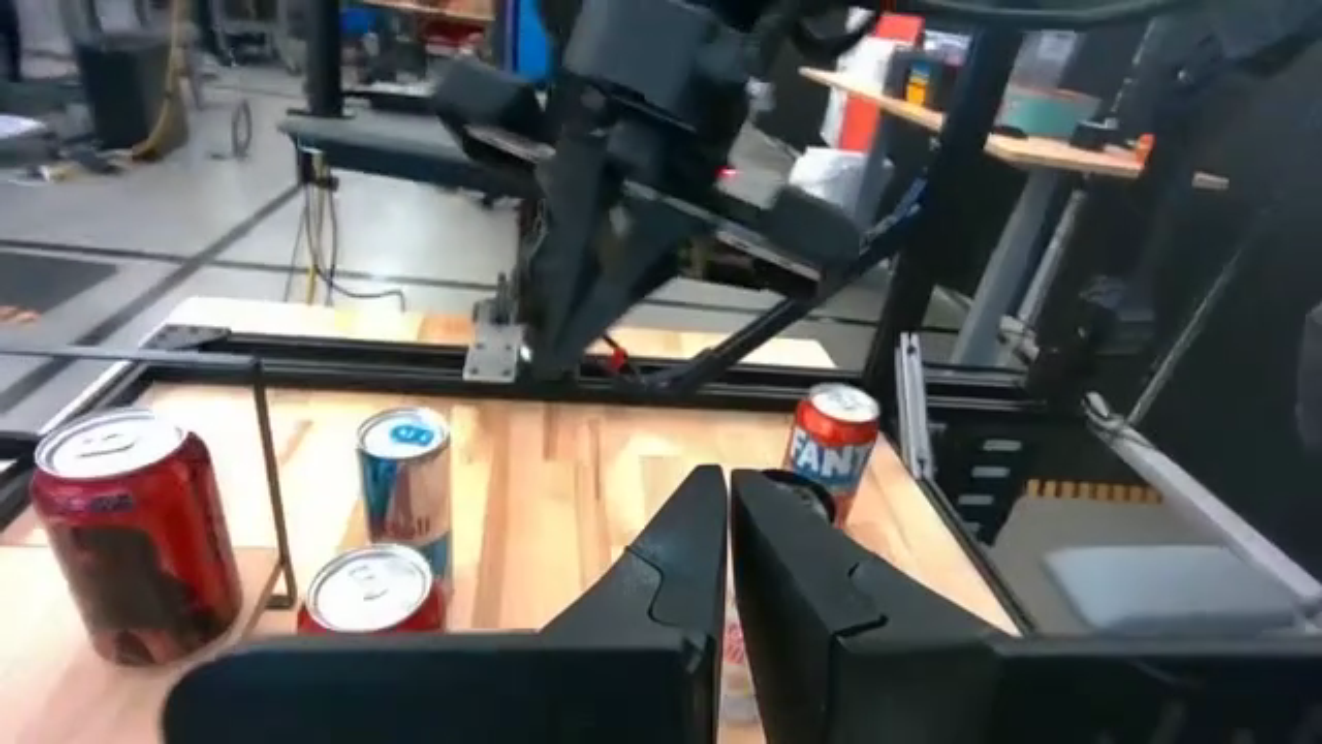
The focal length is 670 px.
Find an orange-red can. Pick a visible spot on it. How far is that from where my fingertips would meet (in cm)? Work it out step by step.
Where the fingertips would meet: pixel (729, 495), depth ≈ 11.0 cm
Orange-red can: pixel (831, 439), depth ≈ 50.9 cm
Forward = object depth - fingertip depth = 50.9 - 11.0 = 39.9 cm
Right of the fingertips ≈ 11.5 cm
Down from the fingertips ≈ 2.7 cm
Straight-line distance = √(forward² + right² + down²) = √(39.9² + 11.5² + 2.7²) = 41.6 cm
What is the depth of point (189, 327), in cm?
66.8
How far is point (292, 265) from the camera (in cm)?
272.7
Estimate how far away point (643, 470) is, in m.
0.612
